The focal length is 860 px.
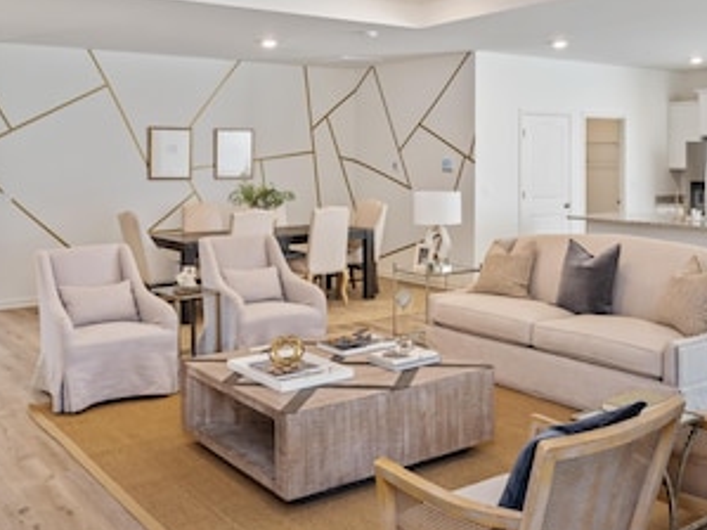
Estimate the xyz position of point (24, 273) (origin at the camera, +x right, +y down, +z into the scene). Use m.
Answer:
(-3.20, 0.07, 8.87)

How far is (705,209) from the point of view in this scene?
9.90 metres

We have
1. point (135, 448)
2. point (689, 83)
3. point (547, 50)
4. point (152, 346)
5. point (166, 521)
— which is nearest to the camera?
point (166, 521)

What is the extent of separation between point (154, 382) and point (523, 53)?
5.70 m

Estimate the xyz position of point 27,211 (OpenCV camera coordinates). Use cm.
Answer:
(-319, -54, 889)

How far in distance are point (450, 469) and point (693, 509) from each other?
143 centimetres

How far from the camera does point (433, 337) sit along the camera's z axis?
5957 mm

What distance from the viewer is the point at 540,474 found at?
206cm

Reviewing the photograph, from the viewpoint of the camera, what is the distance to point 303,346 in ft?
15.0

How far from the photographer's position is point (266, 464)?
13.0 feet

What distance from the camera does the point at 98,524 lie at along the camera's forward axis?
3681 mm

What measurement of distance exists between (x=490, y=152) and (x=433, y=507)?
7.27 meters

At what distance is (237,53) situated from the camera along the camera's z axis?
9342 mm

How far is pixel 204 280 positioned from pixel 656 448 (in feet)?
13.8

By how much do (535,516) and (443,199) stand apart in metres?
4.67

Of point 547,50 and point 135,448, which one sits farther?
point 547,50

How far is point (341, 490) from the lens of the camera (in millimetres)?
3878

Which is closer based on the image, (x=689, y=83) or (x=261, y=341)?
(x=261, y=341)

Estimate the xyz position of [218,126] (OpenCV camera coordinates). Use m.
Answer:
(-1.51, -1.59, 10.00)

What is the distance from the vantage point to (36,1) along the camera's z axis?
6303 millimetres

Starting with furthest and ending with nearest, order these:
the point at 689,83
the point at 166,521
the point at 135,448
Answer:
the point at 689,83 > the point at 135,448 > the point at 166,521

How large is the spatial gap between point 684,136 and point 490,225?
3472 mm
